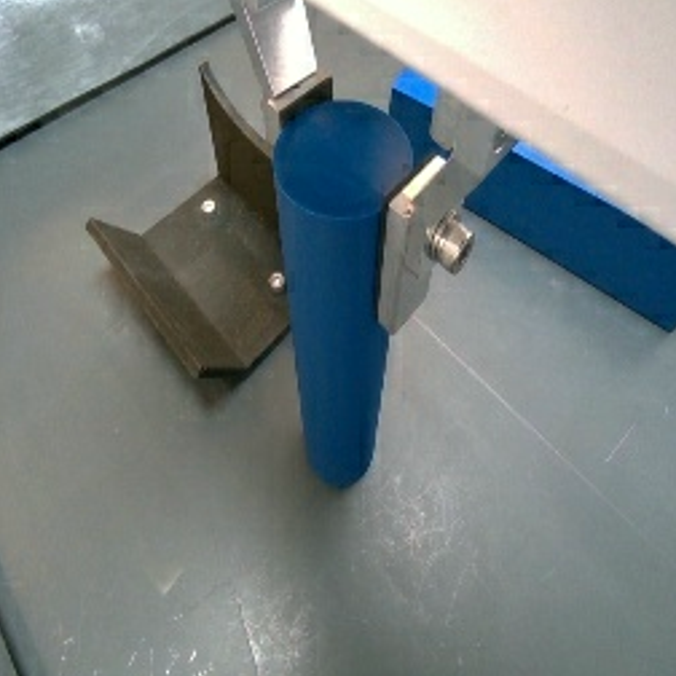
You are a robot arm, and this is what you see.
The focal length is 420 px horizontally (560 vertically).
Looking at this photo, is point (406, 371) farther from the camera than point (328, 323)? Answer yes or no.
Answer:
Yes
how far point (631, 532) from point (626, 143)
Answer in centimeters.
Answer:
22.4
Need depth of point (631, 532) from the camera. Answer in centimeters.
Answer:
22.6
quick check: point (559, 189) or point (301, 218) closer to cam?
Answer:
point (301, 218)
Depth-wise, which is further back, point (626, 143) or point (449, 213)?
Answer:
point (449, 213)
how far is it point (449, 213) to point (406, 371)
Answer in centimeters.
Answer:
15.8
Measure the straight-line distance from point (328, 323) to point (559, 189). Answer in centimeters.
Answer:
21.7
